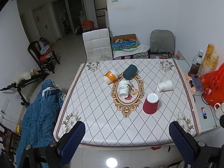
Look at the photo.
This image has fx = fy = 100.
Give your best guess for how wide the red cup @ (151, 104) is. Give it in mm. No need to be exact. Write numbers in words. Seventy-three millimetres.
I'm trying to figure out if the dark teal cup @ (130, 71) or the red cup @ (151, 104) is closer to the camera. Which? The red cup.
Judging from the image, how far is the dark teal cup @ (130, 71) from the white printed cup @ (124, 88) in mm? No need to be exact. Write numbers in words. One hundred fifty-five millimetres.
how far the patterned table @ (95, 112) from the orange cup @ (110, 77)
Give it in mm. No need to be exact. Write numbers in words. Two hundred forty-seven millimetres.
